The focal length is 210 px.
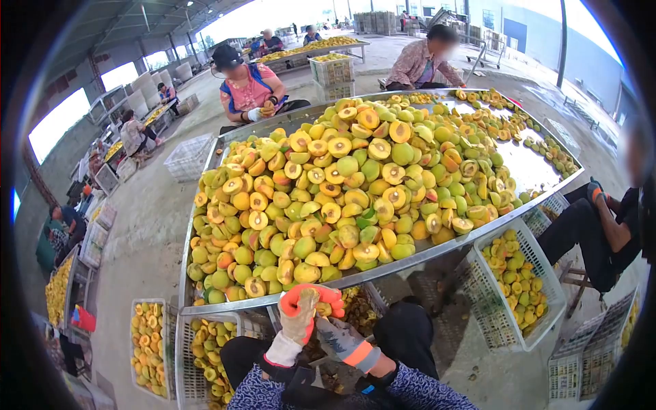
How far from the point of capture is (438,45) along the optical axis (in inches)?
41.99

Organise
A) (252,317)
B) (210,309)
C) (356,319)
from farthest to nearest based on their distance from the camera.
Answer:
(252,317) > (356,319) > (210,309)

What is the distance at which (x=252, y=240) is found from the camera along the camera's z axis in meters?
0.591

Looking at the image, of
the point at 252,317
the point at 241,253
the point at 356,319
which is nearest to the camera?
the point at 241,253

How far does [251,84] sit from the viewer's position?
1.157 m

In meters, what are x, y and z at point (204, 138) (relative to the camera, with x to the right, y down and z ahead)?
(-1.228, -0.673, 1.604)

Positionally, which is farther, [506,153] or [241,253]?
[506,153]

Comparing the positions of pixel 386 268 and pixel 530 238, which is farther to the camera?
pixel 530 238

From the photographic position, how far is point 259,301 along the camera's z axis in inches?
19.60

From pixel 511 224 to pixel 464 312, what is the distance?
1.530 ft

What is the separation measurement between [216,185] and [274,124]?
26.24 inches

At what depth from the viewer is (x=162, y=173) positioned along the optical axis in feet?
5.748

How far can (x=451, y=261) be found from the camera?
910mm

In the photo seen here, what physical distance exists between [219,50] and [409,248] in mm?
1389

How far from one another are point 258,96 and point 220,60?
393mm

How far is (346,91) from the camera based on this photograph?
1870 millimetres

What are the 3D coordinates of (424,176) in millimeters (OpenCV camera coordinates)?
(259, -102, 572)

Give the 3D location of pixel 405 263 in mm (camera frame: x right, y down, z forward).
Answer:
(180, 134, 511)

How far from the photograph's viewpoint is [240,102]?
1.190 metres

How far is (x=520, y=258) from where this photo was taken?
2.153 ft

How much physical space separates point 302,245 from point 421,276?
64.1 centimetres

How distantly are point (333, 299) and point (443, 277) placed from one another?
0.735 meters
